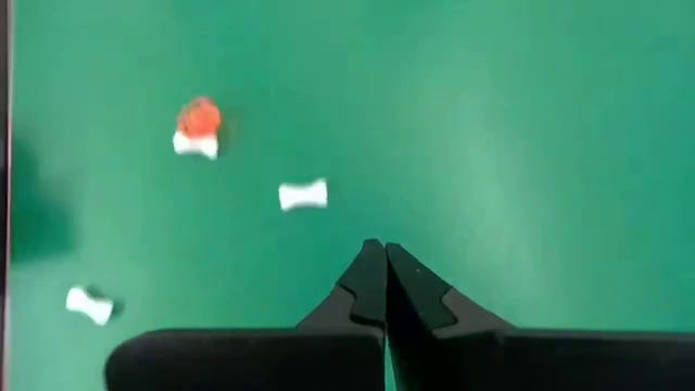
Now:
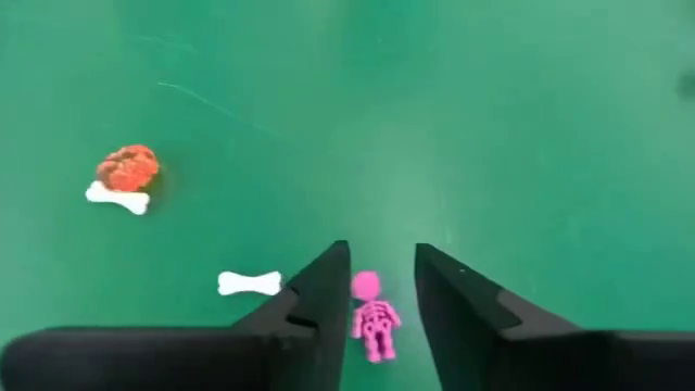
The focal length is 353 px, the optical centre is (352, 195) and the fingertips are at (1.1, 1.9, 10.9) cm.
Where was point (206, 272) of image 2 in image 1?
[271, 192]
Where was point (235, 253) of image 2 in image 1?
[289, 175]
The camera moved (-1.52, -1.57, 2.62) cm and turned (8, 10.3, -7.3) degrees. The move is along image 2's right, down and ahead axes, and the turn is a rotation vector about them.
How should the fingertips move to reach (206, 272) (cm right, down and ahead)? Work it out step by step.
Match in image 1: (271, 192)
Lens distortion: small
Without the rotation = (271, 192) rotated by (-8, -10.3, 7.3) degrees = (198, 228)
Disparity in y = 228 - 272 = -44 px
Pixels from centre = 228 - 195 = 33 px
Depth = (focal length * move down - pixels from centre * move ahead) / disparity = (353 * (-1.57) - 33 * 2.62) / (-44) = (-554.21 - 86.46) / (-44) = -640.67 / (-44) = 14.6 cm
Right of the camera = (x - centre x) * depth / focal length = (206 - 352) * 14.6 / 353 = -6.0 cm
Down from the camera = (y - centre y) * depth / focal length = (272 - 195) * 14.6 / 353 = 3.2 cm
Offset = (right, down, depth) - fingertips = (-6.0, 3.2, 14.6) - (1.1, 1.9, 10.9) = (-7.1, 1.3, 3.7) cm
Between the fingers? no
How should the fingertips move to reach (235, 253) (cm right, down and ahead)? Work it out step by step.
Match in image 1: (289, 175)
Lens distortion: small
Without the rotation = (289, 175) rotated by (-8, -10.3, 7.3) degrees = (221, 212)
Disparity in y = 212 - 253 = -41 px
Pixels from centre = 212 - 195 = 17 px
Depth = (focal length * move down - pixels from centre * move ahead) / disparity = (353 * (-1.57) - 17 * 2.62) / (-41) = (-554.21 - 44.54) / (-41) = -598.75 / (-41) = 14.6 cm
Right of the camera = (x - centre x) * depth / focal length = (235 - 352) * 14.6 / 353 = -4.8 cm
Down from the camera = (y - centre y) * depth / focal length = (253 - 195) * 14.6 / 353 = 2.4 cm
Offset = (right, down, depth) - fingertips = (-4.8, 2.4, 14.6) - (1.1, 1.9, 10.9) = (-5.9, 0.5, 3.7) cm
Between the fingers? no
